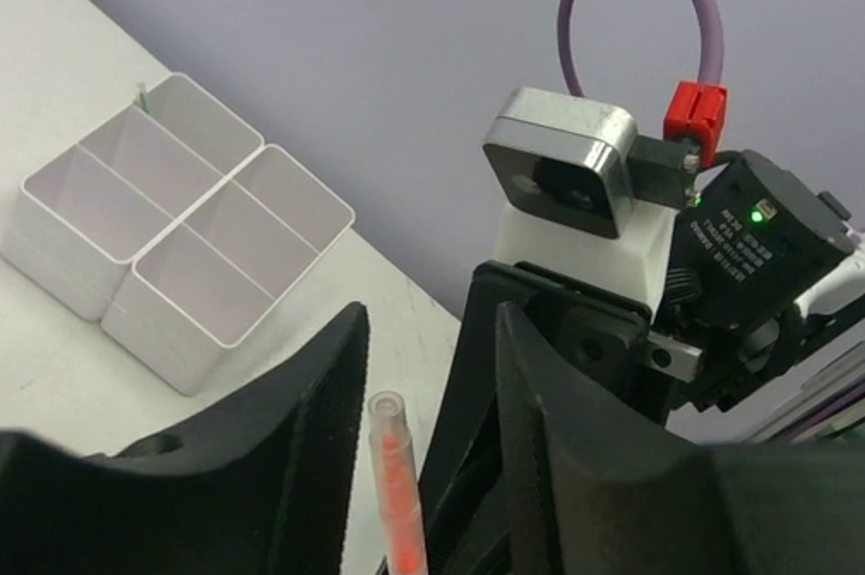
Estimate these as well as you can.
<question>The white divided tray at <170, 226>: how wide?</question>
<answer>My estimate is 18.7 centimetres.</answer>
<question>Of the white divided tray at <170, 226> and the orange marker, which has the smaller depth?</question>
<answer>The orange marker is closer.</answer>
